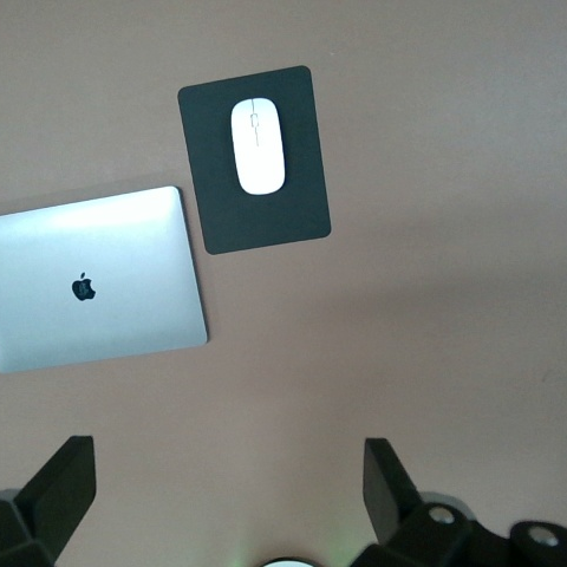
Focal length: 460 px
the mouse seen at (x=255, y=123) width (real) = 6 centimeters
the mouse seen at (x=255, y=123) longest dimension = 11 centimeters
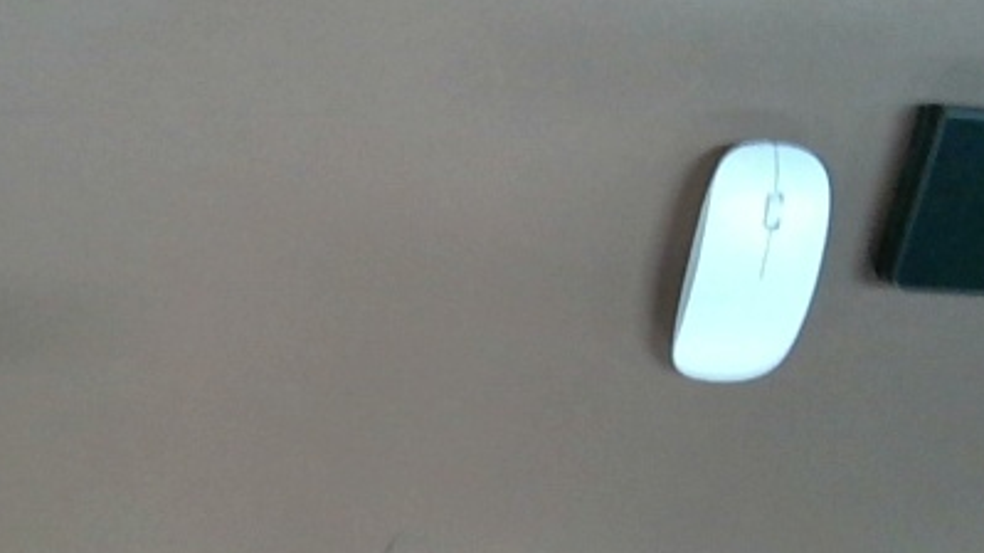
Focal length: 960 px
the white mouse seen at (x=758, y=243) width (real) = 6 centimeters
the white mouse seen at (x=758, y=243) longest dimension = 11 centimeters
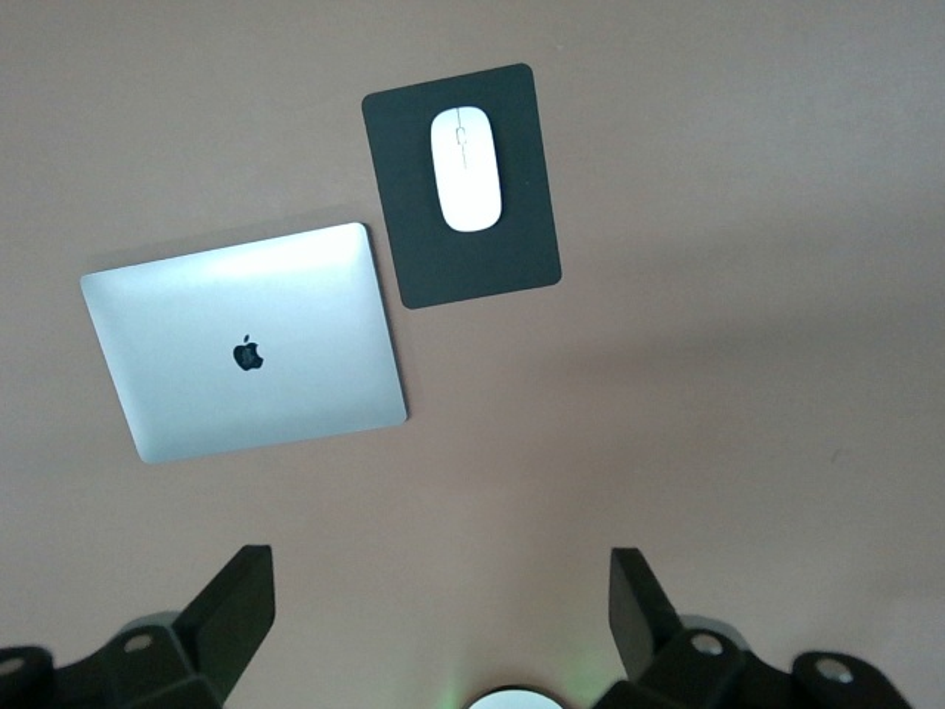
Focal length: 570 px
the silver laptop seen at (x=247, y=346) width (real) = 21 centimeters
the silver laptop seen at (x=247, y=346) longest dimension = 31 centimeters
